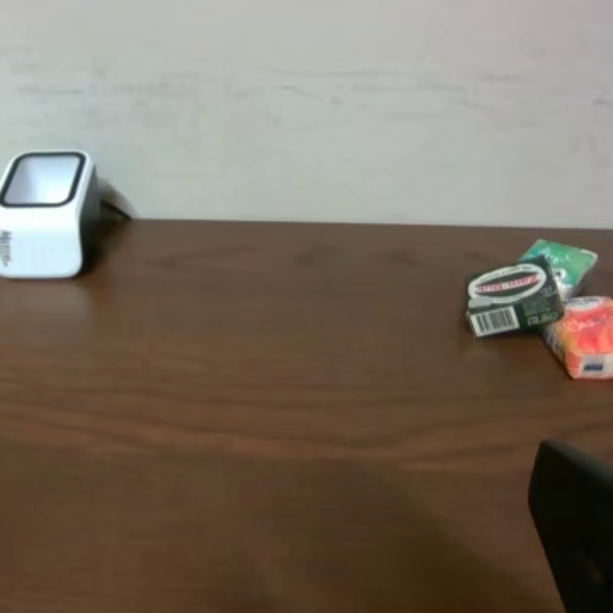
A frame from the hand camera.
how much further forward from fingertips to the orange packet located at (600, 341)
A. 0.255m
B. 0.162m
A. 0.255m
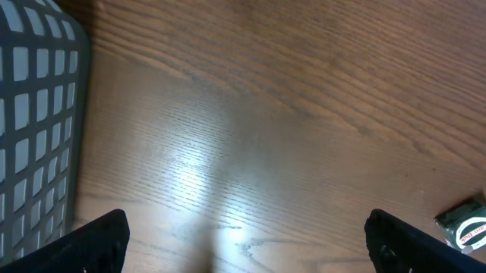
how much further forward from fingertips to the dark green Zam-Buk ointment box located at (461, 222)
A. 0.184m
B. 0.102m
A. 0.184m
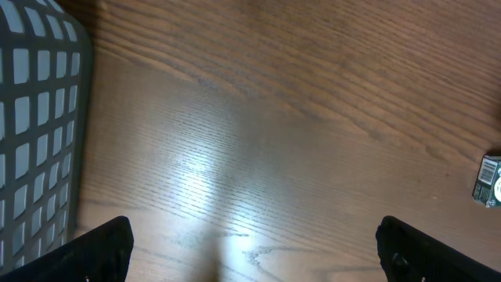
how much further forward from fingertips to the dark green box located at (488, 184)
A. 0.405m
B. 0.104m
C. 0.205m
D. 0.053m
C. 0.205m
